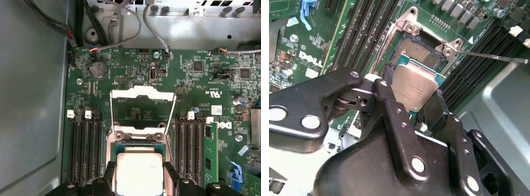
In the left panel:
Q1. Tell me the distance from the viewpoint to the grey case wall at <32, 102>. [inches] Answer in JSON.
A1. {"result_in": 5.4}

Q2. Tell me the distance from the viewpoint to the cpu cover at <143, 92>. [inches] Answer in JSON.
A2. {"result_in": 5.8}

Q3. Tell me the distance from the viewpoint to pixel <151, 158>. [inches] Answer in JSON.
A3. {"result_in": 5.8}

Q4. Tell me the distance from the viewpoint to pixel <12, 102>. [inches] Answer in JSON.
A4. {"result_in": 4.5}

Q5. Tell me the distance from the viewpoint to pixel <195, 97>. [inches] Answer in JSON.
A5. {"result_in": 7.7}

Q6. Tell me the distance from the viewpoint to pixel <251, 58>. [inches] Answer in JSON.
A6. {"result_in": 7.8}

